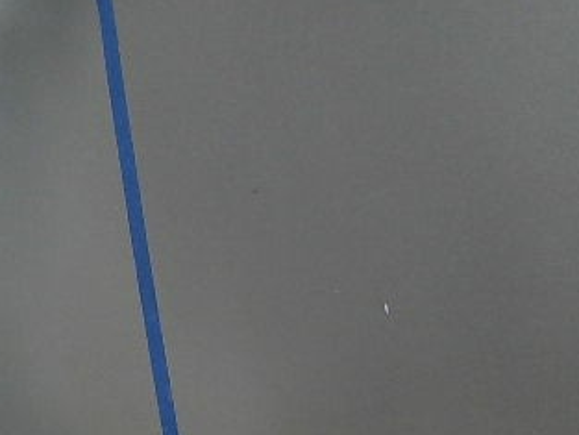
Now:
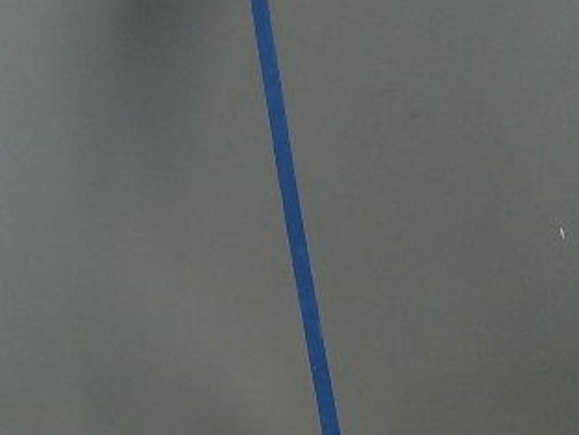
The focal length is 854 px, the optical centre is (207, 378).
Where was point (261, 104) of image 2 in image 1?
[116, 173]
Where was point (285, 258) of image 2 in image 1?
[138, 323]
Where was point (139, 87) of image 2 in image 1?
[4, 152]
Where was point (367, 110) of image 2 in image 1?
[212, 183]
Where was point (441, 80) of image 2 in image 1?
[278, 158]
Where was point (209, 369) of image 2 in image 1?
[69, 428]
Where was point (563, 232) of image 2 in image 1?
[387, 307]
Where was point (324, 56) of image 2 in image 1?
[173, 130]
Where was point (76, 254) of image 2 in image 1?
out of view
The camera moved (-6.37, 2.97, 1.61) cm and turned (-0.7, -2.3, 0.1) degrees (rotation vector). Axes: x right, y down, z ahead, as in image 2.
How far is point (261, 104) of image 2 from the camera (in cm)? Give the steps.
Match in image 1: (116, 173)
Lens distortion: small
With the camera's turn undone = (116, 173) rotated by (0.7, 2.3, -0.1) degrees = (150, 163)
Shift in x = 150 - 261 = -111 px
Pixels from centre = 150 - 207 = -57 px
Depth = (focal length * move right - pixels from centre * move ahead) / shift = (854 * (-6.37) - (-57) * 1.61) / (-111) = (-5439.98 - (-91.77)) / (-111) = -5348.21 / (-111) = 48.2 cm
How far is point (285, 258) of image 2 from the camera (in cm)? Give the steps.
Match in image 1: (138, 323)
Lens distortion: small
With the camera's turn undone = (138, 323) rotated by (0.7, 2.3, -0.1) degrees = (172, 313)
Shift in x = 172 - 285 = -113 px
Pixels from centre = 172 - 207 = -35 px
Depth = (focal length * move right - pixels from centre * move ahead) / shift = (854 * (-6.37) - (-35) * 1.61) / (-113) = (-5439.98 - (-56.35)) / (-113) = -5383.63 / (-113) = 47.6 cm
